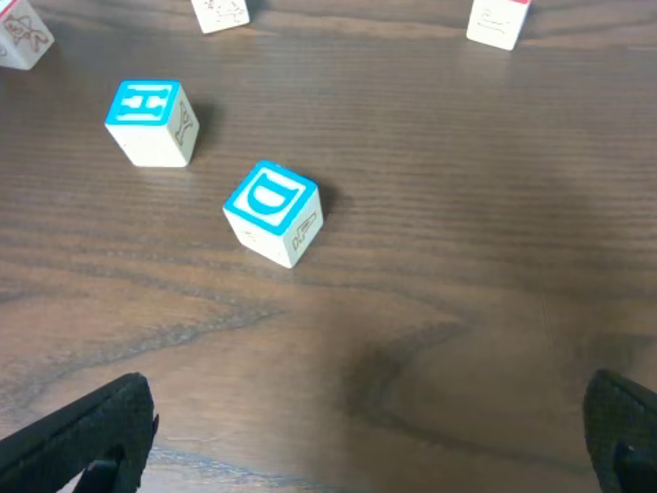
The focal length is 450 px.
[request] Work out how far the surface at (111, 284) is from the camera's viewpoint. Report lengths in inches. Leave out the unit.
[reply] 8.1
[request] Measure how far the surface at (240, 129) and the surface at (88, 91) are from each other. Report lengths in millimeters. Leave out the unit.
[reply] 98
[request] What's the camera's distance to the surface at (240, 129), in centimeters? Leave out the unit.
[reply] 24.2
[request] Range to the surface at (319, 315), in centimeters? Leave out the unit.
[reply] 18.9
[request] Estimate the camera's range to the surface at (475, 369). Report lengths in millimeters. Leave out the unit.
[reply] 172
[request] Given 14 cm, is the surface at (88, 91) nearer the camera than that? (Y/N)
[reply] N
